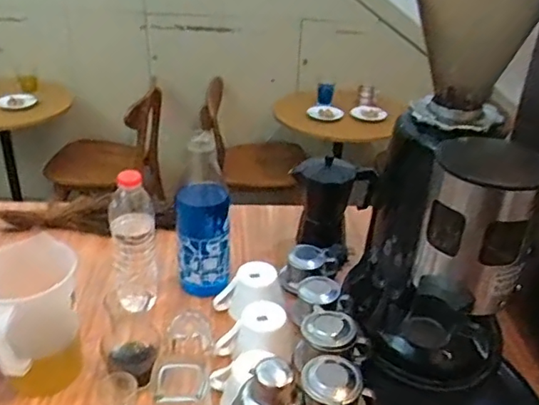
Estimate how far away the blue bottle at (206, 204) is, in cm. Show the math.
Edge pixels: (201, 130), (201, 297)
Real size ≈ 25.1 cm
Apparent size = 297 − 130 = 167 px
Focal length ≈ 550 px
Depth = focal length × real size / apparent size = 550 × 25.1 / 167 = 82.7 cm
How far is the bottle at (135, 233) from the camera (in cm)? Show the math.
Edge pixels: (132, 169), (132, 313)
Real size ≈ 20.6 cm
Apparent size = 313 − 169 = 144 px
Depth = focal length × real size / apparent size = 550 × 20.6 / 144 = 78.7 cm
